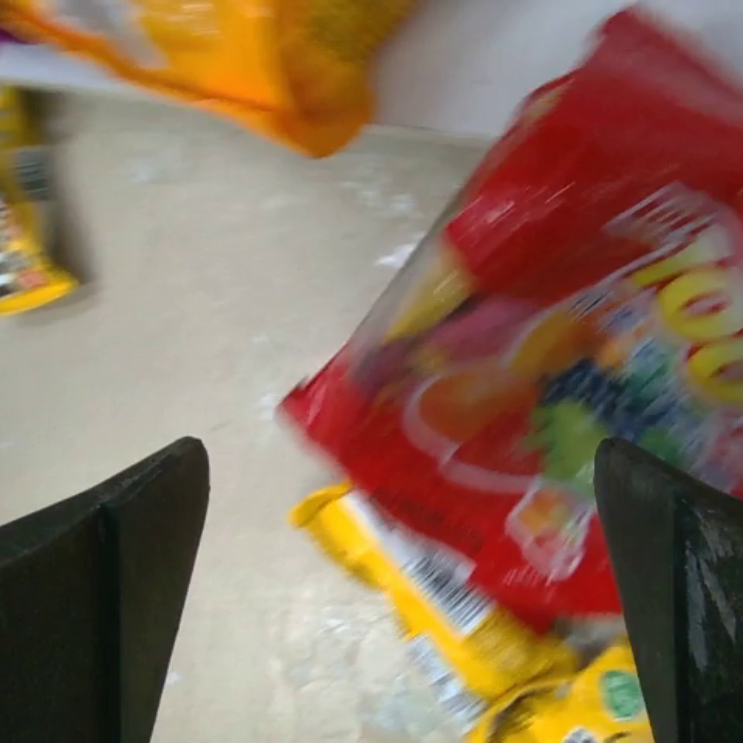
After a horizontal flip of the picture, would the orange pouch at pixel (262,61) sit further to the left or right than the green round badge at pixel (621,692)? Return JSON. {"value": "right"}
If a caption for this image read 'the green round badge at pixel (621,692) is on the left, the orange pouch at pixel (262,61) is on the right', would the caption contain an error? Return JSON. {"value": "yes"}
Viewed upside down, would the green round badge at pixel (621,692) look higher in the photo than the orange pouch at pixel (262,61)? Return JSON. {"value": "yes"}
